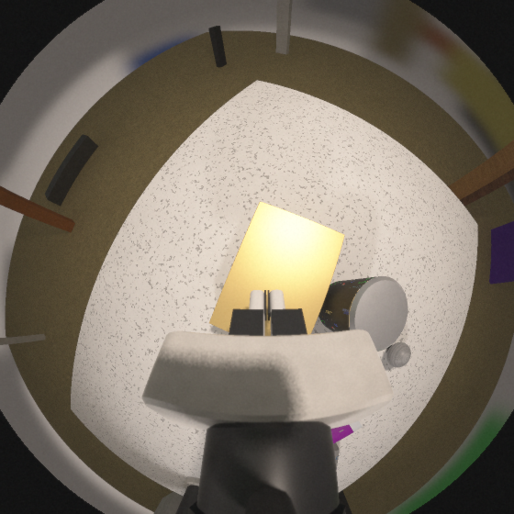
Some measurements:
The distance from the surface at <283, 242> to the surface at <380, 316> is 134 mm.
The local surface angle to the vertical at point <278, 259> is 90 degrees.
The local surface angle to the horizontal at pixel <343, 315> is 90 degrees.
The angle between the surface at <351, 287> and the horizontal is 90 degrees.
